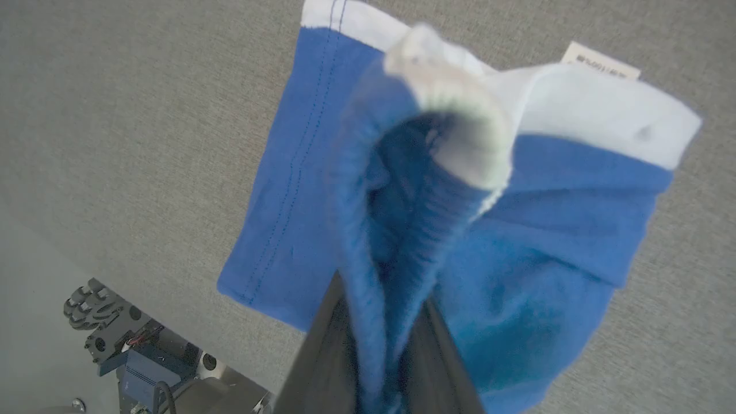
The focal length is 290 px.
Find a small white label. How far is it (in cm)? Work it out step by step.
Position in the image: (581, 55)
Opposite edges: (566, 51), (639, 70)
Span in pixels = sqrt((639 - 566)^2 + (70 - 51)^2) = 75 px
Physical span: about 3.3 cm
Depth = focal length * physical span / span in pixels = 290 * 3.3 / 75 = 12.8 cm
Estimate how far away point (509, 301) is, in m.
0.12
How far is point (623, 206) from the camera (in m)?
0.12
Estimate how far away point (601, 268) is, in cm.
11.8
